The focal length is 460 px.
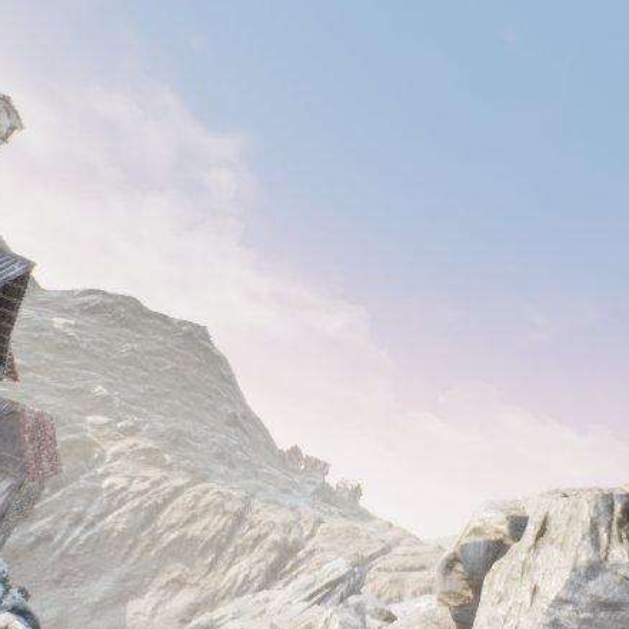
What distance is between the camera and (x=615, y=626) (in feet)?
69.6

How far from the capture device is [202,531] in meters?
55.6

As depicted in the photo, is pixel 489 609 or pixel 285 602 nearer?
pixel 489 609

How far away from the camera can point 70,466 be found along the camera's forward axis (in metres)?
57.8

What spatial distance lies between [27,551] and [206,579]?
16896 millimetres

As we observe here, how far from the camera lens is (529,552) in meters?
27.3

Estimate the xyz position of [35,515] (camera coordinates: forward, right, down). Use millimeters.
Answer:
(46921, -27565, 19931)

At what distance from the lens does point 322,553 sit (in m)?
57.5

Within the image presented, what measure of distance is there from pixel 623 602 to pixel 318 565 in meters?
38.4

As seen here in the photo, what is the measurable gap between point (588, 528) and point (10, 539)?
47.4 metres

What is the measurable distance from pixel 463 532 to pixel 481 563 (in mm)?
5211

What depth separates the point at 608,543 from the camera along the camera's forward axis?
23400 millimetres

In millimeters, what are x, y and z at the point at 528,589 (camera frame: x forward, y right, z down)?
(25133, 11925, 15287)

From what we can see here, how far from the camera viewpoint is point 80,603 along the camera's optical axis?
4034 centimetres

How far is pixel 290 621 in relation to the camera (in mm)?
38666

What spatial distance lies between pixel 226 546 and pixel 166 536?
7176 millimetres

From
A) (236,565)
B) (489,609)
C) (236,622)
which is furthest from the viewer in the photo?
(236,565)

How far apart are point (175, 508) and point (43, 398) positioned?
95.8ft

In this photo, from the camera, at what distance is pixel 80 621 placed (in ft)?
127

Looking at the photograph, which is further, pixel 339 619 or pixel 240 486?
pixel 240 486

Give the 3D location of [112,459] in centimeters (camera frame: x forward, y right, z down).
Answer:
(6460, -2767, 2001)

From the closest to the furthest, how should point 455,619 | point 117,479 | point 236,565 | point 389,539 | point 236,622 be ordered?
point 455,619 → point 236,622 → point 236,565 → point 117,479 → point 389,539

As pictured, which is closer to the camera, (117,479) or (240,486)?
(117,479)
